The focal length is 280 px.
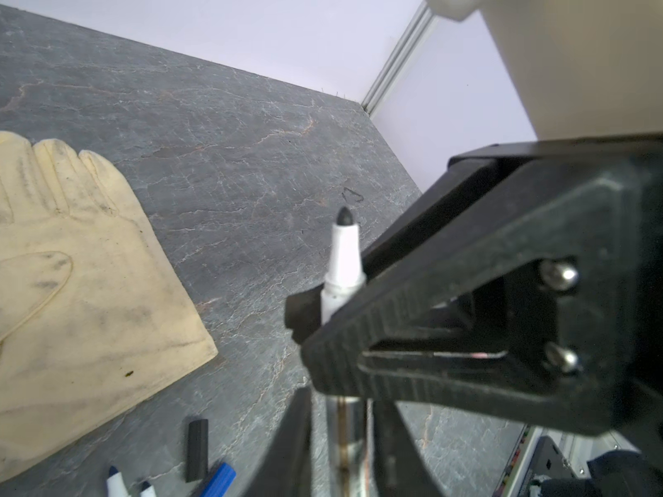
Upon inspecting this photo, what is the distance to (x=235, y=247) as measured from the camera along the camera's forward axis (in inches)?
12.36

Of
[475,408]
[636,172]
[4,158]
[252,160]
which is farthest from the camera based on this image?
[252,160]

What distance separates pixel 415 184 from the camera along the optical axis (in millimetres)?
640

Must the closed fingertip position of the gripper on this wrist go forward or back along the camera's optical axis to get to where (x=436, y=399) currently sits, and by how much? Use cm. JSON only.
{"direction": "back", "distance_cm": 2.0}

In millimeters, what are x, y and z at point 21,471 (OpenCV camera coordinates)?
(-176, 119, 164)

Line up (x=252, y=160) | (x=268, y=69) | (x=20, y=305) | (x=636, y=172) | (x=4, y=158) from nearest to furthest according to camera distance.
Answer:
(x=636, y=172)
(x=20, y=305)
(x=4, y=158)
(x=252, y=160)
(x=268, y=69)

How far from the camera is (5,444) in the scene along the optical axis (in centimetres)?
16.2

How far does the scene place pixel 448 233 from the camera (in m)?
0.07

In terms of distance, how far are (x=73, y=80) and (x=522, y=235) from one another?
0.46 m

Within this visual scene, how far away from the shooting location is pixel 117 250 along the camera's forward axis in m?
0.25

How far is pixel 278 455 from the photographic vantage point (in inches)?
2.43

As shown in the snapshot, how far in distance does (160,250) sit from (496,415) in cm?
28.5

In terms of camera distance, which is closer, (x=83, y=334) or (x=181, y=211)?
(x=83, y=334)

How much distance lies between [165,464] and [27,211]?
0.692ft

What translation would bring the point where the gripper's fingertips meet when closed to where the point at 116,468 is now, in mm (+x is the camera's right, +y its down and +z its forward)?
(-139, 82, 89)

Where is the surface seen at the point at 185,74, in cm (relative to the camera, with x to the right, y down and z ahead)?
(-22.5, -25.0, 43.0)

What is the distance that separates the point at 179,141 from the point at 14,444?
29.8 cm

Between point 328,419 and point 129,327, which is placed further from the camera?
point 129,327

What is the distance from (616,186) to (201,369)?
267 mm

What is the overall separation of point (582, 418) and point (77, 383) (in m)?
0.27

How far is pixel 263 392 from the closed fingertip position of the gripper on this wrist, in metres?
0.18

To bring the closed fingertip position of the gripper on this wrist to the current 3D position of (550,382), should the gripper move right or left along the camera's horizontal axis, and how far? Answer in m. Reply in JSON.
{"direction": "right", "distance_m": 0.053}

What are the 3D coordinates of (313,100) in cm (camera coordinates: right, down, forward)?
(-3.8, -30.0, 60.3)

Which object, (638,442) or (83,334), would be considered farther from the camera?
(83,334)

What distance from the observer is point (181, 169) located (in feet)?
1.10

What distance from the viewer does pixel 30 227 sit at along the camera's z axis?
0.728 feet

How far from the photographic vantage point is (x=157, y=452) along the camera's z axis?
19.8cm
